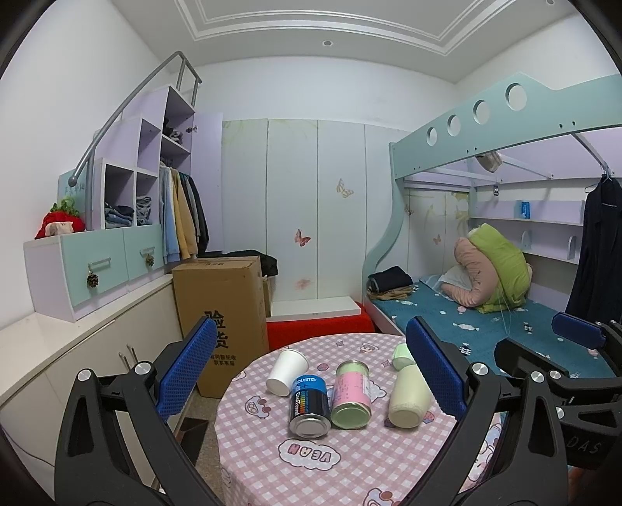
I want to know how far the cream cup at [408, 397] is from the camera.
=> About 11.9 inches.
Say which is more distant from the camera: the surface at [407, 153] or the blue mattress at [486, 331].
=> The surface at [407, 153].
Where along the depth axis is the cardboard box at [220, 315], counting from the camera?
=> About 43.4 inches.
